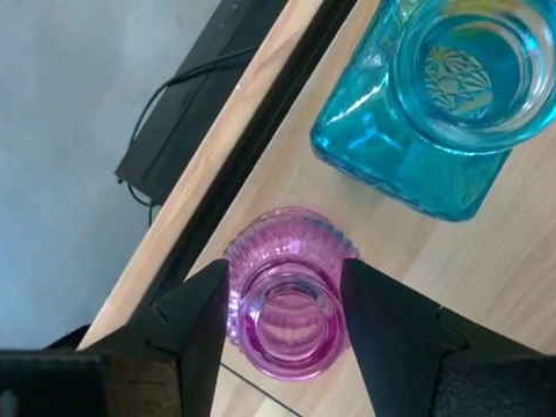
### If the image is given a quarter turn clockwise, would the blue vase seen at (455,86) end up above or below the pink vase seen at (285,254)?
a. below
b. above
a.

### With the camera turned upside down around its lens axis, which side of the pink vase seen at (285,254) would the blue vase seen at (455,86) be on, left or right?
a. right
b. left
b.

